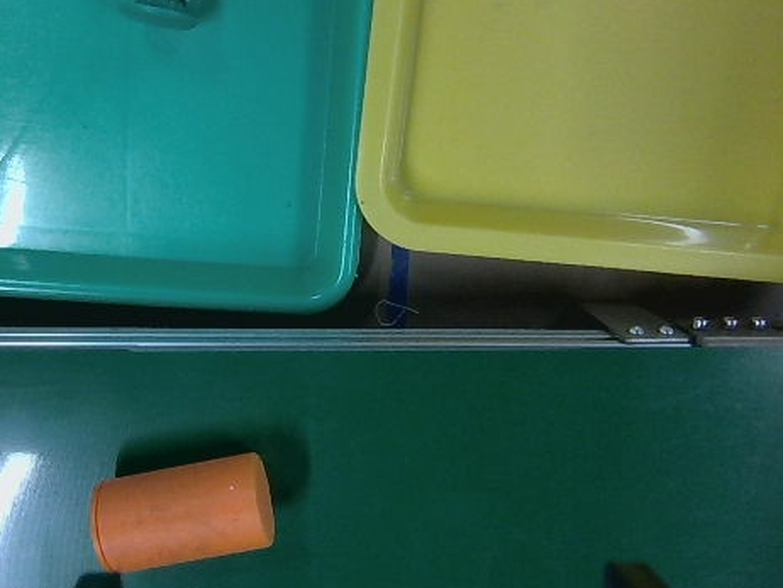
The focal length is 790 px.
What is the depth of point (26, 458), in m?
0.392
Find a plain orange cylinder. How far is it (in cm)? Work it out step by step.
Position in the image: (207, 509)
Opposite edges: (93, 531), (269, 498)
Apparent size = √((269 - 93)² + (531 - 498)²) = 179 px
Physical size ≈ 8.5 cm
Depth = focal length × physical size / apparent size = 790 × 8.5 / 179 = 37.5 cm
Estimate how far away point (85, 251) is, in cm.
43.6
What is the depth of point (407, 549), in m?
0.408
